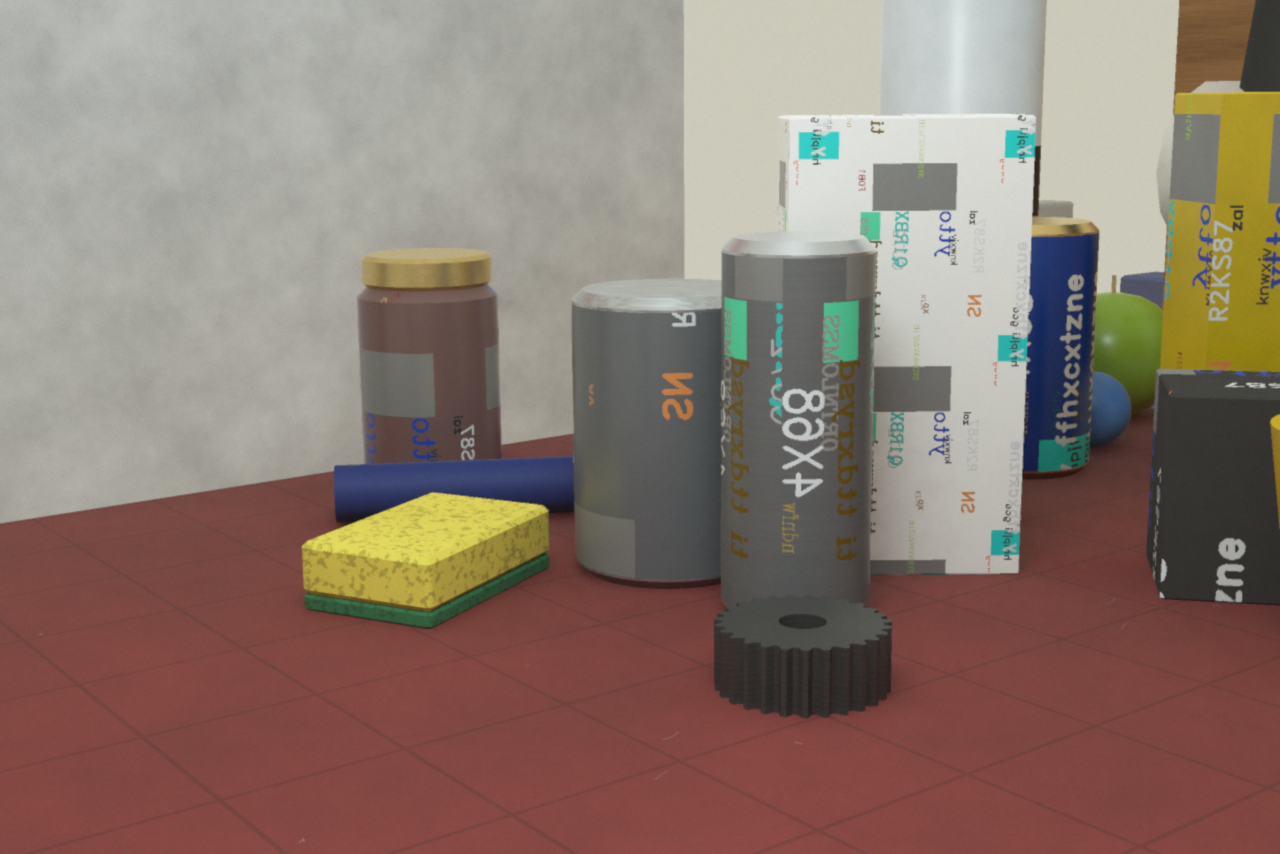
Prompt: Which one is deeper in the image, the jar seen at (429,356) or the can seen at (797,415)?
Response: the jar

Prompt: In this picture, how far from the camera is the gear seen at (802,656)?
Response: 478mm

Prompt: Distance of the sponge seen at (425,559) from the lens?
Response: 562mm

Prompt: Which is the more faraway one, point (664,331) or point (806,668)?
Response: point (664,331)

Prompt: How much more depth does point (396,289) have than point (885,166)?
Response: 160mm

